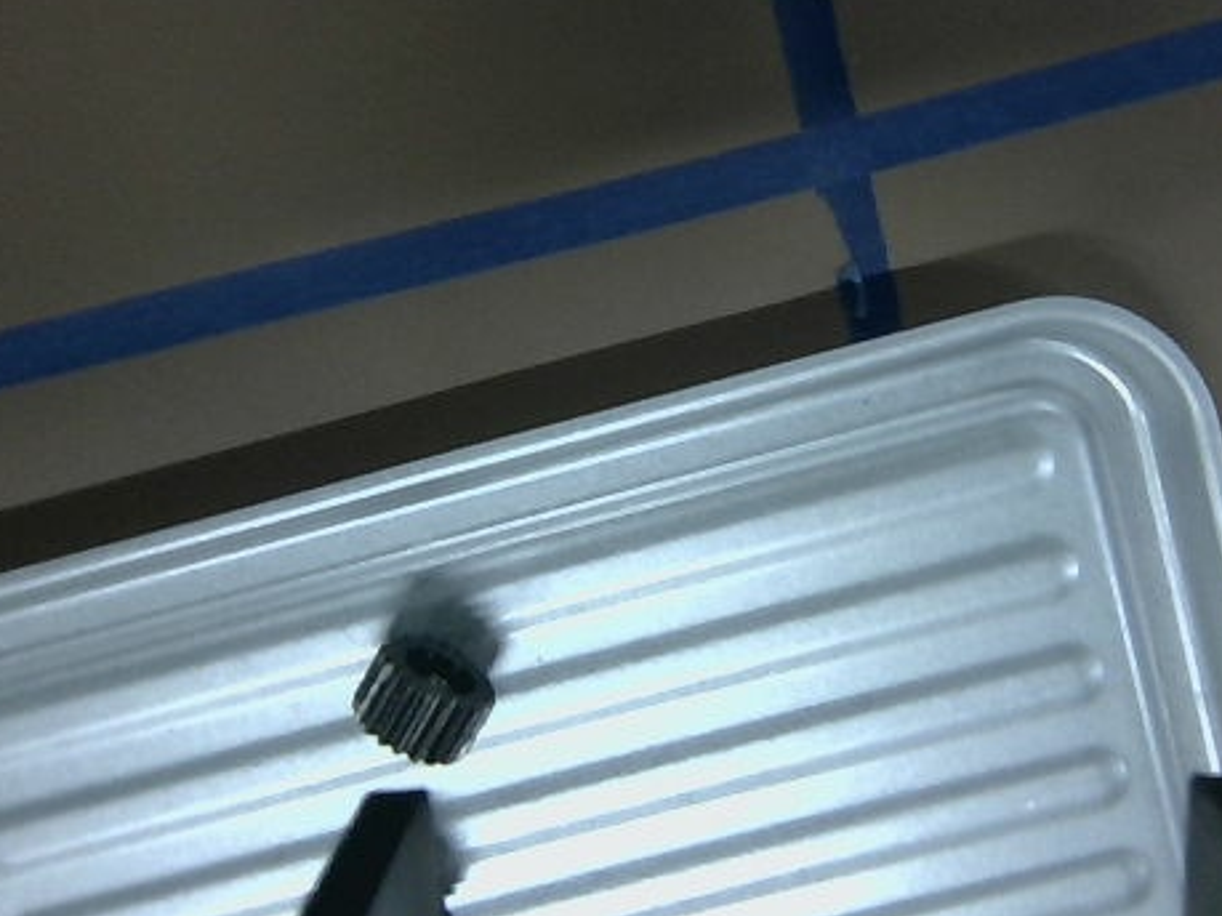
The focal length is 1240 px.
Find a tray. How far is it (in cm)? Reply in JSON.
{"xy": [1159, 424], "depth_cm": 21.3}
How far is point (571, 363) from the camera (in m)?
0.220
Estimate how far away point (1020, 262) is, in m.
0.219
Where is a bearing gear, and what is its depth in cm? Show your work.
Pixel: (427, 698)
Opposite edges: (368, 666), (479, 729)
Apparent size = sqrt((479 - 368)^2 + (729 - 666)^2) = 128 px
Actual size: about 2.2 cm
Depth = focal length * actual size / apparent size = 1240 * 2.2 / 128 = 21.3 cm
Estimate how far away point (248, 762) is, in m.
0.224
